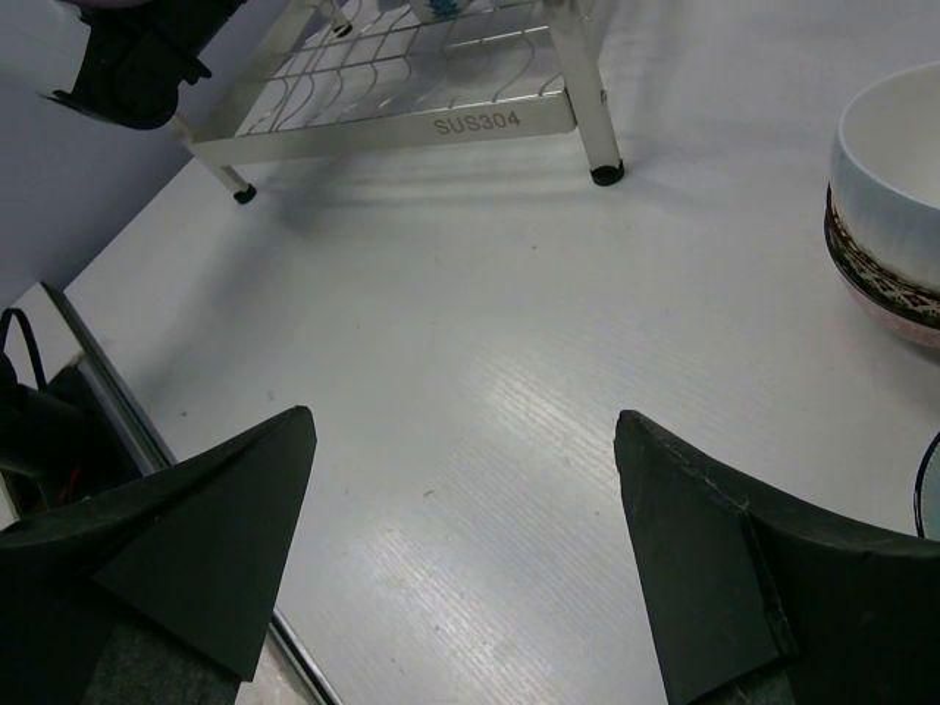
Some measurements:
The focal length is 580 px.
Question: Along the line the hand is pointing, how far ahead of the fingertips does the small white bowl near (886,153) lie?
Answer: 5.2 inches

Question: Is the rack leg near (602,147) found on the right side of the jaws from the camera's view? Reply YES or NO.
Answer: YES

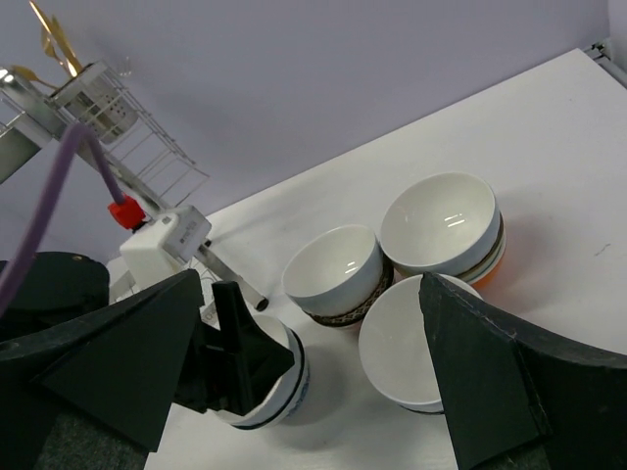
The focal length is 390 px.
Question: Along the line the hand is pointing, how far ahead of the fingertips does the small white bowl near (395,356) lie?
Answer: 2.3 inches

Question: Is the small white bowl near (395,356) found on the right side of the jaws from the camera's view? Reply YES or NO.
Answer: YES

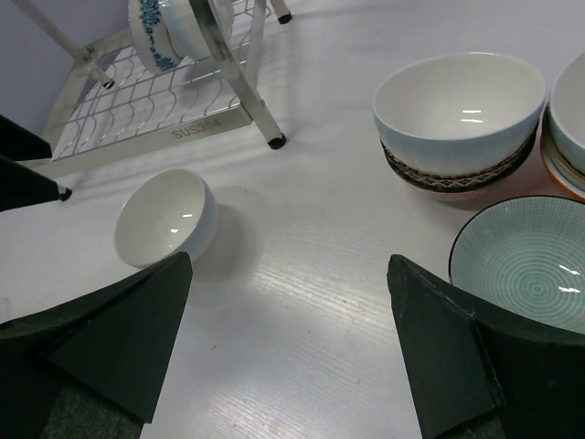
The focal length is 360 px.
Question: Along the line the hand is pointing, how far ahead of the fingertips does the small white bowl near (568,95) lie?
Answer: 5.4 inches

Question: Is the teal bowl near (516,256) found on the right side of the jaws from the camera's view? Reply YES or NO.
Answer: YES

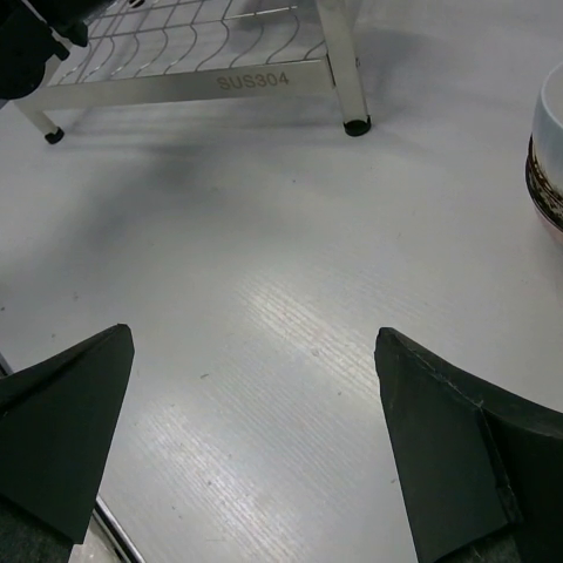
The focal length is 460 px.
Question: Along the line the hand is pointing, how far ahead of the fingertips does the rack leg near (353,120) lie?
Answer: 10.8 inches

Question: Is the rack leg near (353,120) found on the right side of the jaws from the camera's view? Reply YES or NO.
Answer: YES

